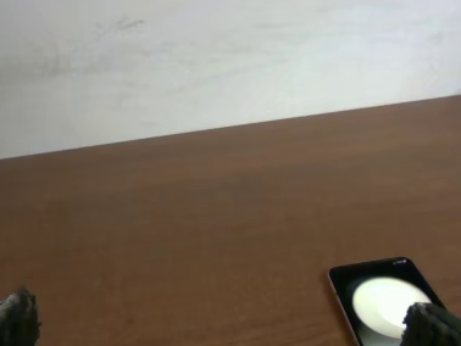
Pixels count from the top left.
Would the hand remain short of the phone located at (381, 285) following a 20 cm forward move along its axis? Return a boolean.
false
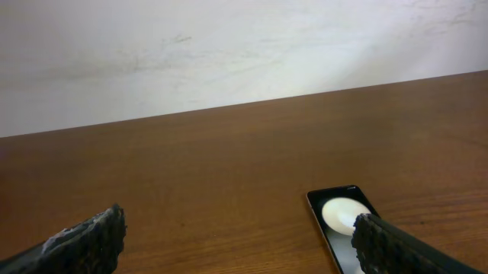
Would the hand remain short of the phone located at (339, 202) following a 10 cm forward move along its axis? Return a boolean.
true
